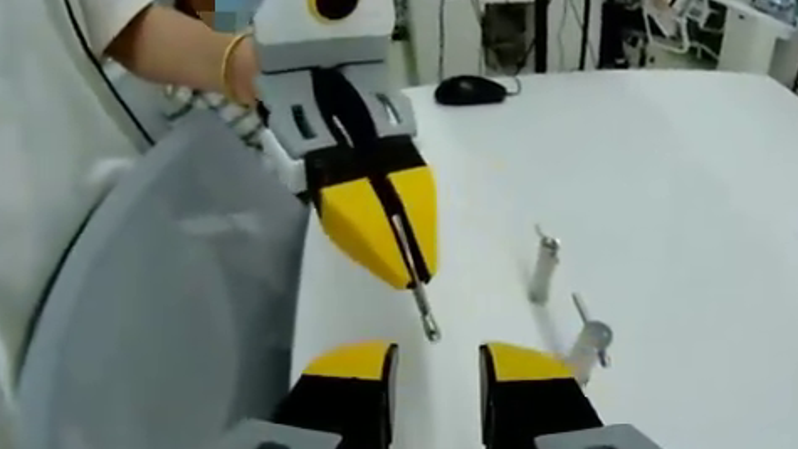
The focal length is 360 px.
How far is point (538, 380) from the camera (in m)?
0.08
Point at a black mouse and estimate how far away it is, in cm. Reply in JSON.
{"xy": [464, 89], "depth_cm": 51.9}
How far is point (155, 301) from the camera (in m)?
0.19
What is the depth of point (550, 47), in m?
1.97
